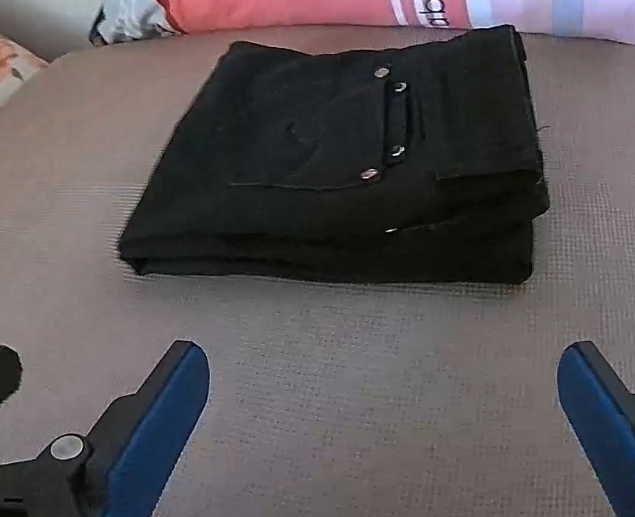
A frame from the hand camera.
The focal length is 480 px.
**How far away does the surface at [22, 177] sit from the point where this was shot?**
About 42.4 centimetres.

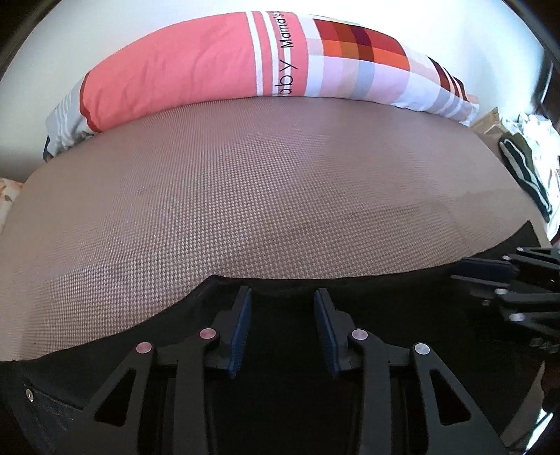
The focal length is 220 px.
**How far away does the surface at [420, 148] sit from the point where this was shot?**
About 25.3 centimetres.

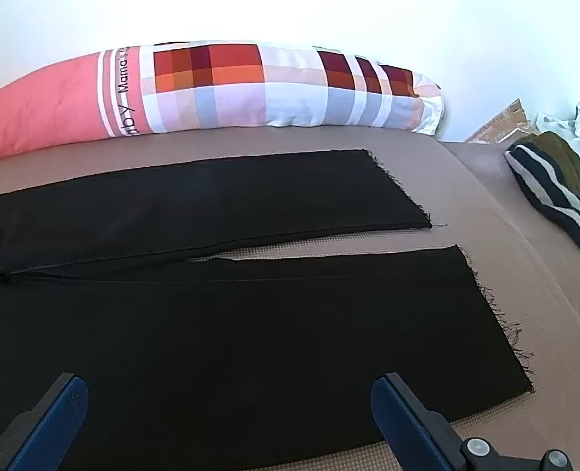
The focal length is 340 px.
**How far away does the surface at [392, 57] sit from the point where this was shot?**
About 60.1 centimetres.

